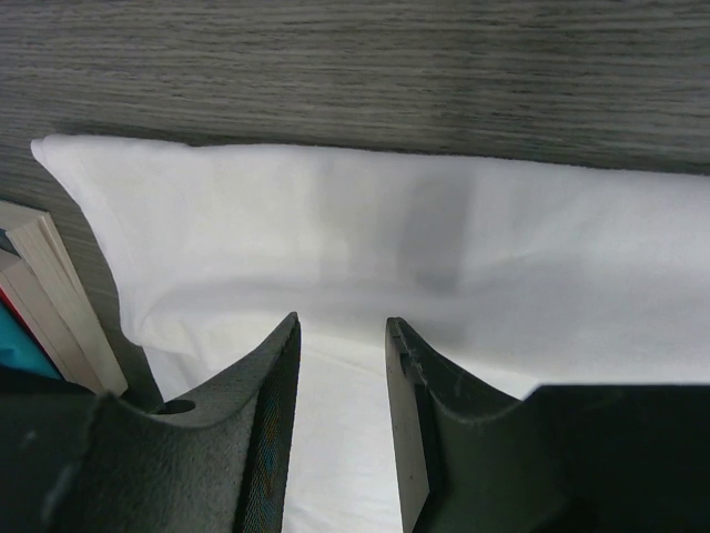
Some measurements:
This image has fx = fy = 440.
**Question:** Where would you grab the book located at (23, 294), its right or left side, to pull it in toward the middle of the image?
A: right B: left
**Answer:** A: right

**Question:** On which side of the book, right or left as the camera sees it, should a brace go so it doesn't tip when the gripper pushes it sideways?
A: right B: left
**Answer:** B: left

